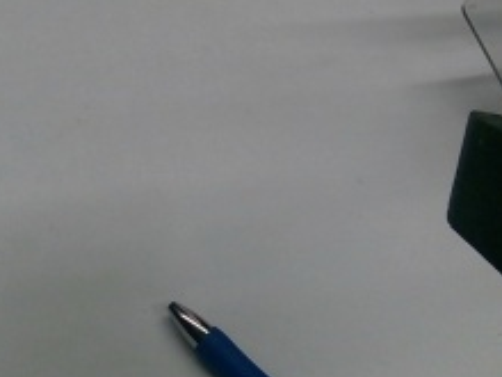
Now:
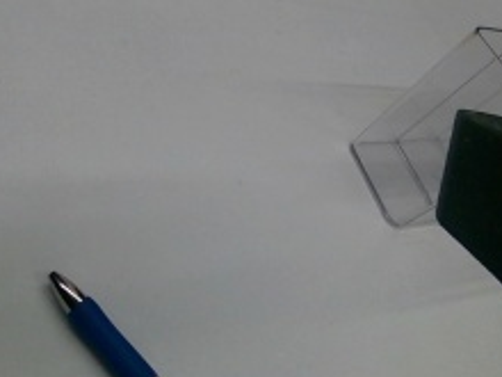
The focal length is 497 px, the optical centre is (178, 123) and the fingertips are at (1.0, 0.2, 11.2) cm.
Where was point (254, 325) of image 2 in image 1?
[406, 344]
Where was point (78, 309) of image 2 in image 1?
[206, 342]
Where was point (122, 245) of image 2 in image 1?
[240, 265]
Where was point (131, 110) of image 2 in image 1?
[225, 117]
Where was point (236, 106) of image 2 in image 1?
[338, 97]
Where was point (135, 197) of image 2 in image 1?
[246, 210]
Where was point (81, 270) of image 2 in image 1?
[201, 297]
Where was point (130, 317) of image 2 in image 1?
[262, 345]
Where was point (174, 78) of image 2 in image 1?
[266, 77]
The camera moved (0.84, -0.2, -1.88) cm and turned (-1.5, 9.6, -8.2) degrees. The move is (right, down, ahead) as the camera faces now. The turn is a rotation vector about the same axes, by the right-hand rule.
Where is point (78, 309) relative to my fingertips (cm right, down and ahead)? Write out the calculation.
Match in image 1: (206, 342)
Lens distortion: small
Without the rotation = (206, 342) rotated by (1.5, -9.6, 8.2) degrees = (92, 324)
Disparity in y = 324 - 309 = 15 px
Pixels from centre = 324 - 123 = 201 px
Depth = (focal length * move down - pixels from centre * move ahead) / disparity = (497 * (-0.2) - 201 * (-1.88)) / 15 = (-99.4 - (-377.88)) / 15 = 278.48 / 15 = 18.6 cm
Right of the camera = (x - centre x) * depth / focal length = (78 - 178) * 18.6 / 497 = -3.7 cm
Down from the camera = (y - centre y) * depth / focal length = (309 - 123) * 18.6 / 497 = 7.0 cm
From the fingertips = (right, down, depth) - fingertips = (-3.7, 7.0, 18.6) - (1.0, 0.2, 11.2) = (-4.7, 6.8, 7.4) cm
If I closed now, would that point be between the fingertips? no
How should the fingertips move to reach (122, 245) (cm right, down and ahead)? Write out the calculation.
Match in image 1: (240, 265)
Lens distortion: small
Without the rotation = (240, 265) rotated by (1.5, -9.6, 8.2) degrees = (137, 252)
Disparity in x = 137 - 122 = 15 px
Pixels from centre = 137 - 178 = -41 px
Depth = (focal length * move right - pixels from centre * move ahead) / disparity = (497 * 0.84 - (-41) * (-1.88)) / 15 = (417.48 - 77.08) / 15 = 340.4 / 15 = 22.7 cm
Right of the camera = (x - centre x) * depth / focal length = (122 - 178) * 22.7 / 497 = -2.6 cm
Down from the camera = (y - centre y) * depth / focal length = (245 - 123) * 22.7 / 497 = 5.6 cm
From the fingertips = (right, down, depth) - fingertips = (-2.6, 5.6, 22.7) - (1.0, 0.2, 11.2) = (-3.6, 5.4, 11.5) cm
If I closed now, would that point be between the fingertips? no
